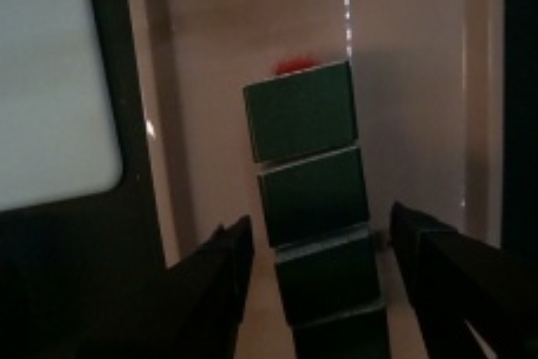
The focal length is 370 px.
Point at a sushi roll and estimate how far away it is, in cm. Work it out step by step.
Pixel: (315, 204)
Edges: (264, 210), (363, 185)
Apparent span = sqrt((363 - 264)^2 + (210 - 185)^2) = 102 px
Physical span: about 3.9 cm
Depth = focal length * physical span / apparent span = 370 * 3.9 / 102 = 14.1 cm
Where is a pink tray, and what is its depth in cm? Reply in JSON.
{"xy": [428, 27], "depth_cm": 17.0}
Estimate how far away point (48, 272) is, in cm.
17.6
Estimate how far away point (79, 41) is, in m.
0.159
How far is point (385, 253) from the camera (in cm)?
18.7
